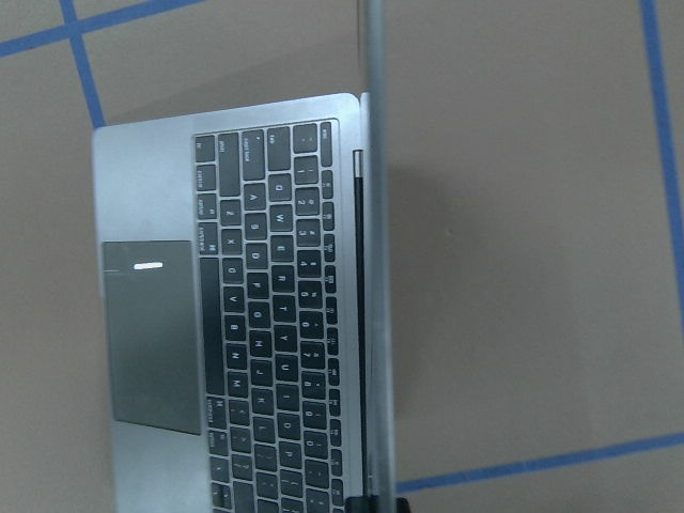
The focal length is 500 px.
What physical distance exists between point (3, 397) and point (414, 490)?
34.7cm

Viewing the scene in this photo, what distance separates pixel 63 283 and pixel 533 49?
0.395 metres

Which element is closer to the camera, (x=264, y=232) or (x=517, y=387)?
(x=264, y=232)

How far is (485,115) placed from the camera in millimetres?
357

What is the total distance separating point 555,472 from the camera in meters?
0.389

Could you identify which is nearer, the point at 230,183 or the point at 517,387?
the point at 230,183

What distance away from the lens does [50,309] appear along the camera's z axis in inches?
15.59

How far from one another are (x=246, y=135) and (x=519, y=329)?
245 millimetres

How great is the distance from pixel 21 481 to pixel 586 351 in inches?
18.74

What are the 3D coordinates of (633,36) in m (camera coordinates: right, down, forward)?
(0.203, -0.154, 0.343)

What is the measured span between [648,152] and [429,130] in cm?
15.6

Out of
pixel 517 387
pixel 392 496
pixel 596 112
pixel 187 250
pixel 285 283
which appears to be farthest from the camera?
pixel 517 387

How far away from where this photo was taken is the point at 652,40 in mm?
343

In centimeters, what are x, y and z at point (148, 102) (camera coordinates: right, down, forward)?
(-14.4, -11.6, 36.8)

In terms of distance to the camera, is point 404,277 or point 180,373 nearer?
point 180,373

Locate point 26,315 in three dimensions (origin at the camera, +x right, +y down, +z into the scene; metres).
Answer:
(-0.254, 0.046, 0.398)

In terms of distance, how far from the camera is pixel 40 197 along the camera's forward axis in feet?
1.257

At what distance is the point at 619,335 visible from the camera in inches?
14.63

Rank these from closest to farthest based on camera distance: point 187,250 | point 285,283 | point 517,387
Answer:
point 285,283, point 187,250, point 517,387

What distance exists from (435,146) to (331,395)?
197 millimetres

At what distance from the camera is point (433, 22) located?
35.1 cm

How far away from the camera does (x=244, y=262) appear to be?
286mm

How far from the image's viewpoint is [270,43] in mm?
360
